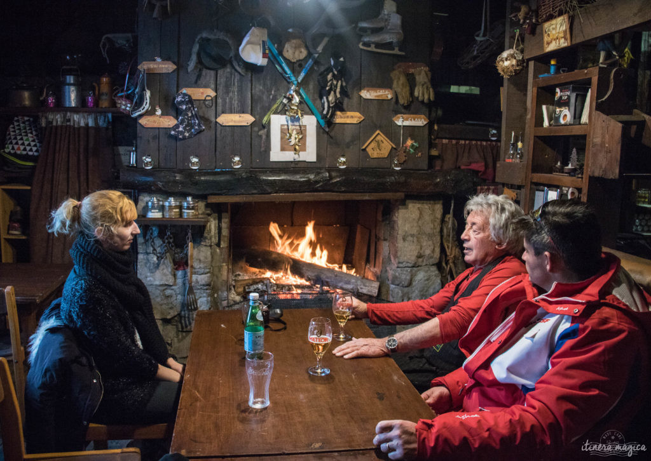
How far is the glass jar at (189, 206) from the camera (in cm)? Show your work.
Opposite edges: (189, 196), (189, 218)
True size ≈ 19.0 cm
Size in the image = 218 - 196 = 22 px
Focal length ≈ 530 px
Distance from the camera = focal length * true size / size in the image = 530 * 19.0 / 22 = 457.7 cm
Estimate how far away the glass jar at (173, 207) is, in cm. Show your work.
Opposite edges: (171, 196), (171, 218)
True size ≈ 18.6 cm
Size in the image = 218 - 196 = 22 px
Distance from the camera = focal length * true size / size in the image = 530 * 18.6 / 22 = 448.1 cm
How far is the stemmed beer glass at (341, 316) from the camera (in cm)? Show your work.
Opposite edges: (342, 292), (342, 341)
True size ≈ 24.8 cm
Size in the image = 341 - 292 = 49 px
Distance from the camera = focal length * true size / size in the image = 530 * 24.8 / 49 = 268.2 cm
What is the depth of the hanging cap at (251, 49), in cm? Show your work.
Opposite edges: (254, 27), (254, 64)
True size ≈ 32.9 cm
Size in the image = 64 - 27 = 37 px
Distance from the camera = focal length * true size / size in the image = 530 * 32.9 / 37 = 471.3 cm
